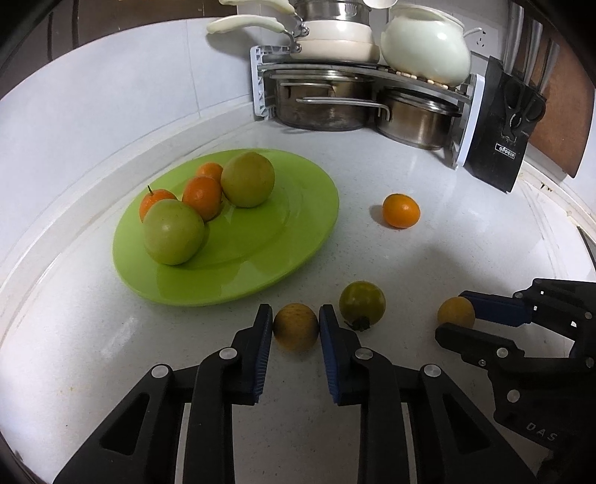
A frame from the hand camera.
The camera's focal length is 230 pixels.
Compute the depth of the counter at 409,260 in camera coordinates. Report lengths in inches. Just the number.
6.7
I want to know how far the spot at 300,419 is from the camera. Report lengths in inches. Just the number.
3.9
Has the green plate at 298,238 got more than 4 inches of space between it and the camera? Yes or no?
Yes
